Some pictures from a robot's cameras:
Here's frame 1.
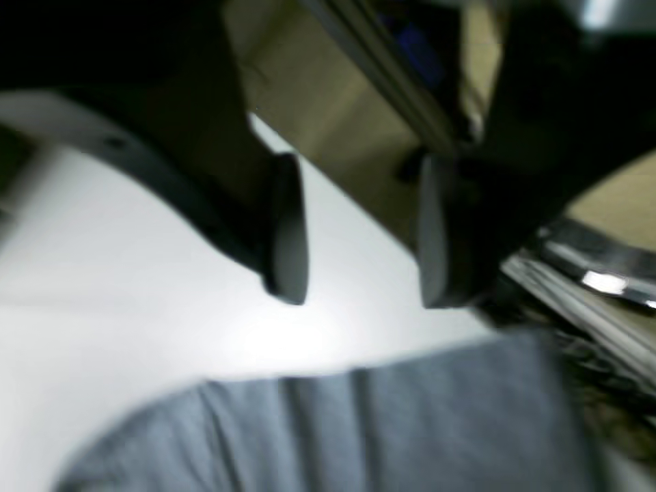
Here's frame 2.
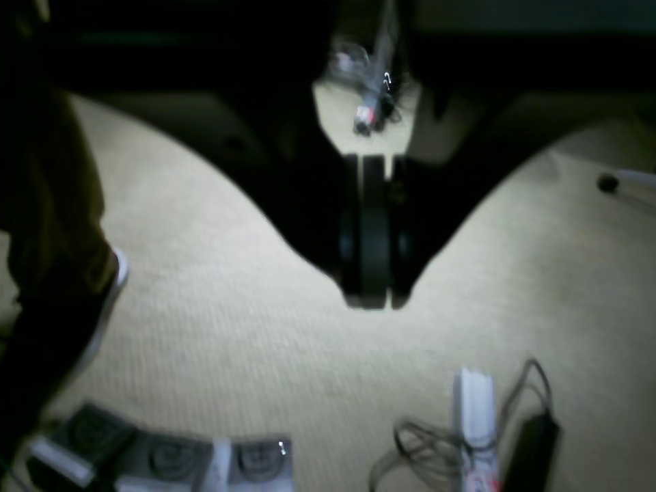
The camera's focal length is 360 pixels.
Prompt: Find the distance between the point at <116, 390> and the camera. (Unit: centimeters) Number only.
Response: 64.4

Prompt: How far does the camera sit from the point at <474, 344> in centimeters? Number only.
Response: 76.8

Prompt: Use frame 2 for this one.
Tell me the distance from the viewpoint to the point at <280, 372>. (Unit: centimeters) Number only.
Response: 68.9

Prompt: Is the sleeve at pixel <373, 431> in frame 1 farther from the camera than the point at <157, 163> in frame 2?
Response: no

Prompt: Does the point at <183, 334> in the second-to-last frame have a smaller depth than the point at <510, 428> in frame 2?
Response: yes

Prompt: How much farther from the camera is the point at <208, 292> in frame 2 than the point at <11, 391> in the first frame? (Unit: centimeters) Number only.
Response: 30.0

